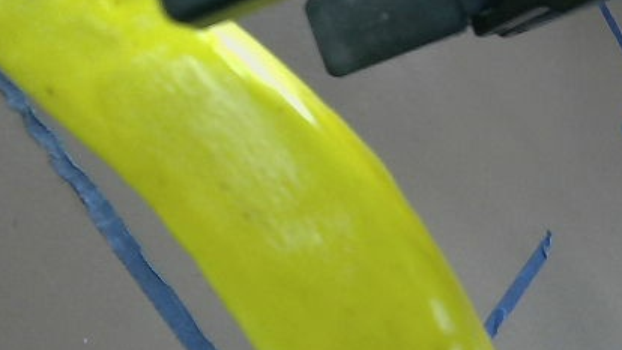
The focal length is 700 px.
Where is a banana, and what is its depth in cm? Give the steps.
Position in the image: (268, 196)
Edge pixels: (157, 211), (308, 87)
Apparent span = √((308 − 157)² + (211 − 87)²) = 195 px
True span ≈ 3.6 cm
Depth = focal length × true span / apparent span = 700 × 3.6 / 195 = 12.9 cm
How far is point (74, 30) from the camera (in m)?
0.128
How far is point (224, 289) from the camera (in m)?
0.130
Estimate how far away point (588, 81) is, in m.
0.501
